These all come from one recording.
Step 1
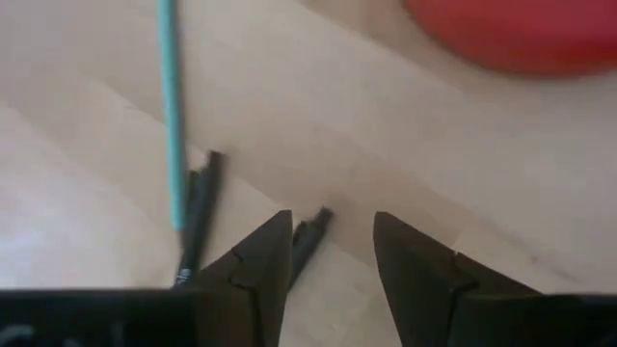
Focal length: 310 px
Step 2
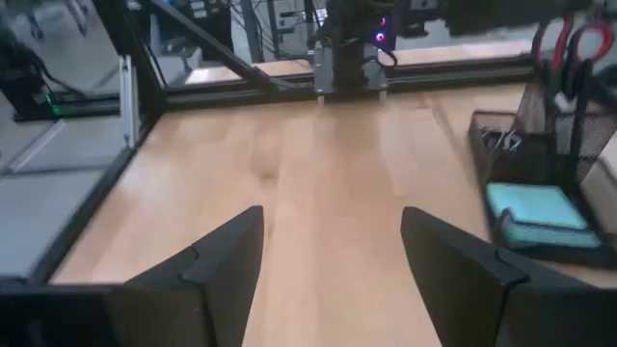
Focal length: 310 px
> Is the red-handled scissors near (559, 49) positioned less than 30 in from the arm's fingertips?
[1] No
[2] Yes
2
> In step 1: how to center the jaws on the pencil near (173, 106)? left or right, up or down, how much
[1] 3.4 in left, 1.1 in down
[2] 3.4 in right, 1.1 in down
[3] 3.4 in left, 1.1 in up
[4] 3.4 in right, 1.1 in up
3
